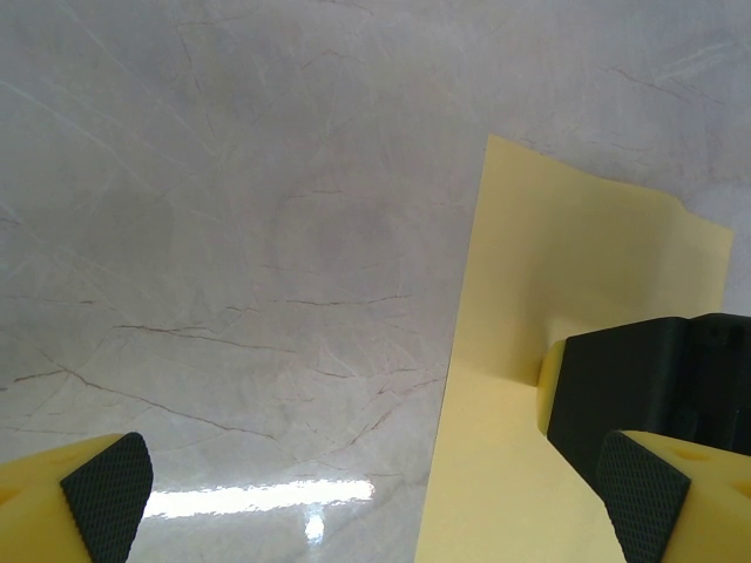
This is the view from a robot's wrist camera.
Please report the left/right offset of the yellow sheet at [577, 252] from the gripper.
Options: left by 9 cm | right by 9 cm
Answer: right by 9 cm
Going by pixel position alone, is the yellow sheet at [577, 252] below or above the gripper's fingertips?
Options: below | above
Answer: above
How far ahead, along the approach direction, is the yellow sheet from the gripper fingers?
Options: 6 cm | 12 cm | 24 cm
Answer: 12 cm
